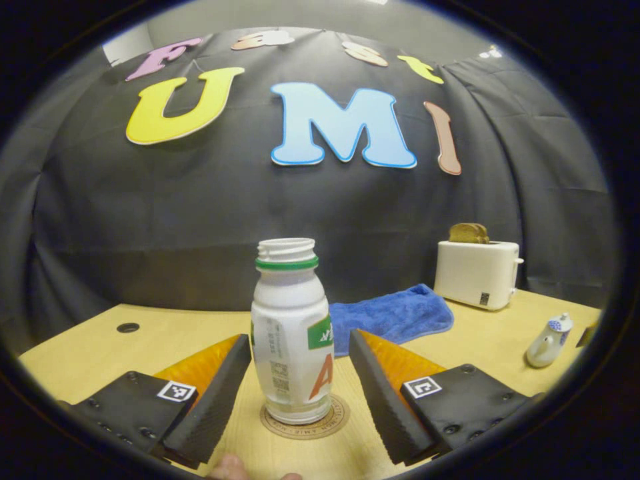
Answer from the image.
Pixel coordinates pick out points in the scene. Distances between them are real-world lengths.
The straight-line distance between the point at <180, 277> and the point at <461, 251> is 666 millimetres.
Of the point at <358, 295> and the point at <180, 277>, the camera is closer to the point at <180, 277>.
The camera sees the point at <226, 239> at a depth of 419 millimetres.
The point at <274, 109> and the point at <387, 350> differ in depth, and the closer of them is the point at <387, 350>.
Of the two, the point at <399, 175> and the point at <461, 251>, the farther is the point at <399, 175>.
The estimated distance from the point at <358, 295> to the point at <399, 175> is 363 millimetres.
